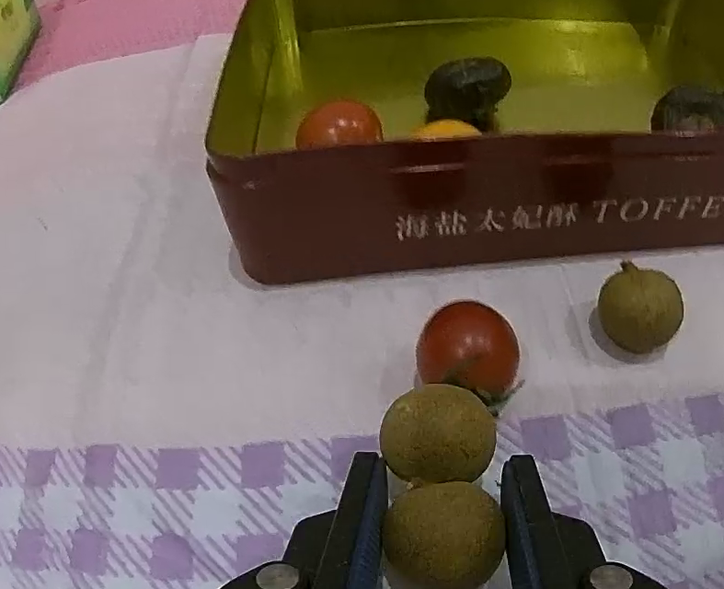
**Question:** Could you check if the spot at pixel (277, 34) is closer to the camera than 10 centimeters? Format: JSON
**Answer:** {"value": false}

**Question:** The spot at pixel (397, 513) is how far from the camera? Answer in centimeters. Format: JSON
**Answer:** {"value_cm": 10.6}

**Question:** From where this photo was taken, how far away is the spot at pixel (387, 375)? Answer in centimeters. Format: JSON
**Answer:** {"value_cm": 15.9}

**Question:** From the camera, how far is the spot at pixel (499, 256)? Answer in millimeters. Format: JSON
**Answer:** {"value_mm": 176}

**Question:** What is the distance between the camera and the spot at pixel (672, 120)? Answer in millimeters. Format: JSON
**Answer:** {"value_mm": 187}

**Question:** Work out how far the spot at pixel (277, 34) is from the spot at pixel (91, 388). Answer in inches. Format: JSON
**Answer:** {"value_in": 7.9}

